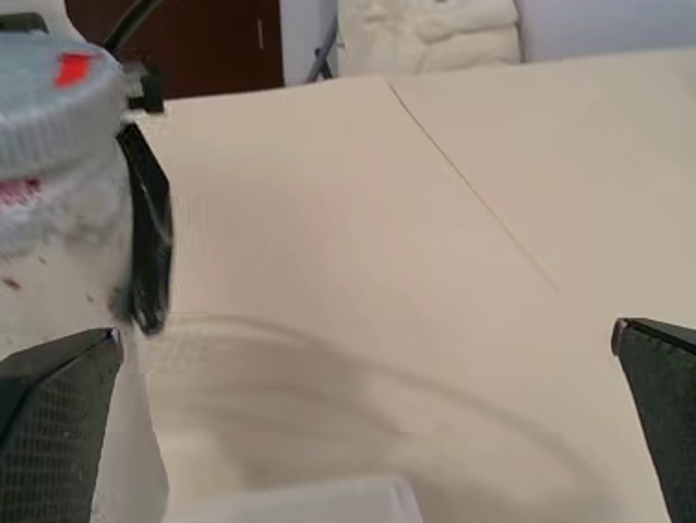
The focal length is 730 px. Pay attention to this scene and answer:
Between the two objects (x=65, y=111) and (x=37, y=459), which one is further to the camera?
(x=65, y=111)

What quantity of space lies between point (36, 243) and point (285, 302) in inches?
11.60

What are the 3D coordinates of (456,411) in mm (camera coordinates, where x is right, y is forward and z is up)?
(50, 341, -70)

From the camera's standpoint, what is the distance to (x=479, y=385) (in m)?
0.355

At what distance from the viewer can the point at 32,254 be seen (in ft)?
0.383

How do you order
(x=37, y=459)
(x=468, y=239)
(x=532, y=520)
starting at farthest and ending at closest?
(x=468, y=239), (x=532, y=520), (x=37, y=459)

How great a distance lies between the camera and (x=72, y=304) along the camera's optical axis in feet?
0.411

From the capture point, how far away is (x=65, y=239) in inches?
4.70

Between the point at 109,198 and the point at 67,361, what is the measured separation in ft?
0.162

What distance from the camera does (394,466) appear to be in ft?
1.022

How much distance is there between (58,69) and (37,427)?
76mm

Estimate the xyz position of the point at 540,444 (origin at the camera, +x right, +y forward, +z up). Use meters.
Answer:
(0.084, 0.323, -0.081)

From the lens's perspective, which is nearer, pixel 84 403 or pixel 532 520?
pixel 84 403

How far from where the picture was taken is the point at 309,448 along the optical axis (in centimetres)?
32.1

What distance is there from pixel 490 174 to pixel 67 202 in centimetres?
45.0

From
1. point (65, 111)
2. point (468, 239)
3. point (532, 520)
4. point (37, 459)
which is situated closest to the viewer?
point (37, 459)

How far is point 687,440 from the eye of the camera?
0.086 meters

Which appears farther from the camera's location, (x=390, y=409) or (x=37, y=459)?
(x=390, y=409)

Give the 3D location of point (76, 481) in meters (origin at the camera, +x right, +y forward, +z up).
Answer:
(-0.032, 0.083, -0.026)

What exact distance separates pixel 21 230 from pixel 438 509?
0.222 m

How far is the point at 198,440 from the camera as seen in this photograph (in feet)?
1.068

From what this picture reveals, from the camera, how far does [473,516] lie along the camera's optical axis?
11.27 inches

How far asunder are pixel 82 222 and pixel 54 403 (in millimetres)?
51
